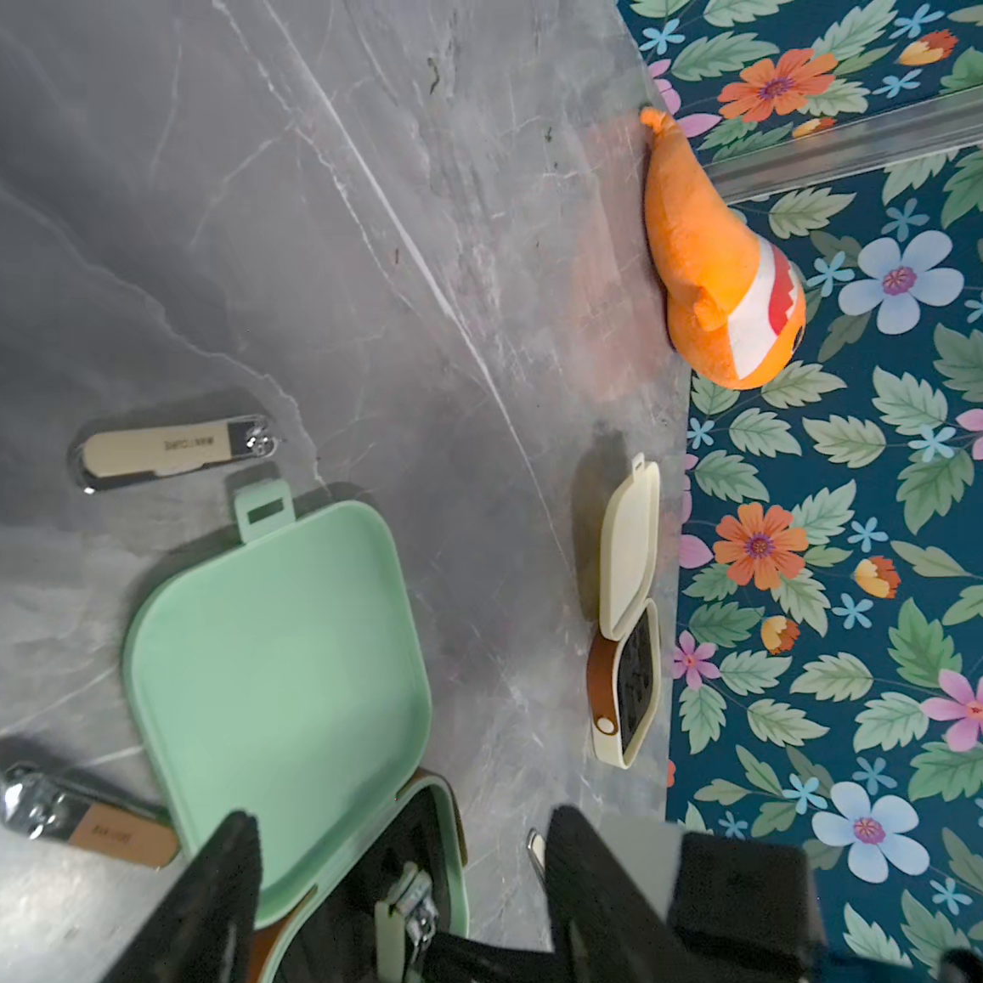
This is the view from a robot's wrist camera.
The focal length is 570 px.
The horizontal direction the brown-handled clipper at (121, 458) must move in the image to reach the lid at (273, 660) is right.
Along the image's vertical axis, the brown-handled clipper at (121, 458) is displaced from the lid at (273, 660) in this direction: up.
